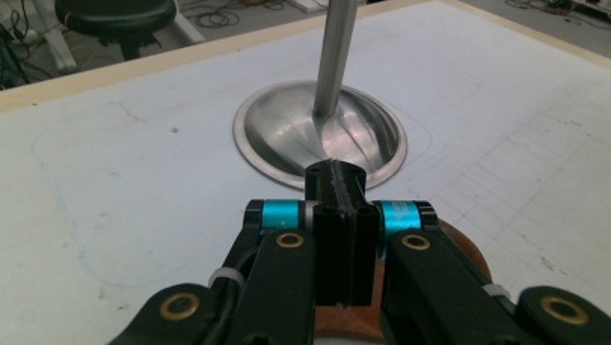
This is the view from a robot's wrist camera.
distance camera the spot at pixel (362, 226)
In cm, please. Format: JSON
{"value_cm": 7.2}
Distance from the spot at pixel (175, 95) to the spot at pixel (362, 226), in cm? Format: JSON
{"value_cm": 27.8}
I need the actual distance from the spot at pixel (564, 152) to the spot at pixel (331, 68), not the on-screen one. In cm, please. Format: JSON
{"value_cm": 23.3}
